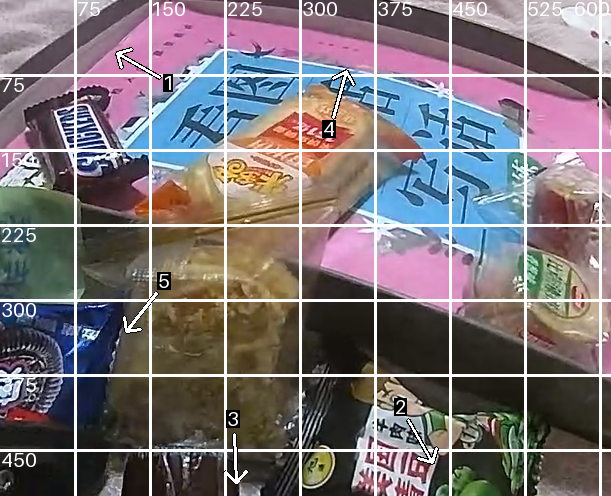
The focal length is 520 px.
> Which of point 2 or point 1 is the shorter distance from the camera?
point 2
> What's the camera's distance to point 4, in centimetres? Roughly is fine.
27 centimetres
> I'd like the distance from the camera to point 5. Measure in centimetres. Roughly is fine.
11 centimetres
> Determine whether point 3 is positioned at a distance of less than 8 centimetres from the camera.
no
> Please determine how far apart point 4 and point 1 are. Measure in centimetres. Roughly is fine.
13 centimetres
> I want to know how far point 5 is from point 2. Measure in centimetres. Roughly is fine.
8 centimetres
